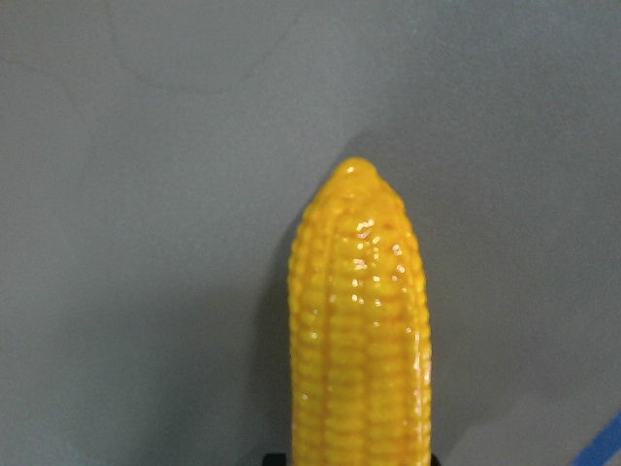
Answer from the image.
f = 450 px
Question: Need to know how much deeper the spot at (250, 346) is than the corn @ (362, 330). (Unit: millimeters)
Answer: 37

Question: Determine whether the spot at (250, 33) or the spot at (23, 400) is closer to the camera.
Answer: spot at (250, 33)

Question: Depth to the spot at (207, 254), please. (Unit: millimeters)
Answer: 150

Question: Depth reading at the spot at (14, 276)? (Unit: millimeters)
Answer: 155

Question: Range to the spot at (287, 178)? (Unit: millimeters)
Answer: 144

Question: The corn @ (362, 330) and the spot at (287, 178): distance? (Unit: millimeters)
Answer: 55

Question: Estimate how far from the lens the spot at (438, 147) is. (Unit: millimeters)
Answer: 141

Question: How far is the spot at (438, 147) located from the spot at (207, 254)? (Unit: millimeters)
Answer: 83

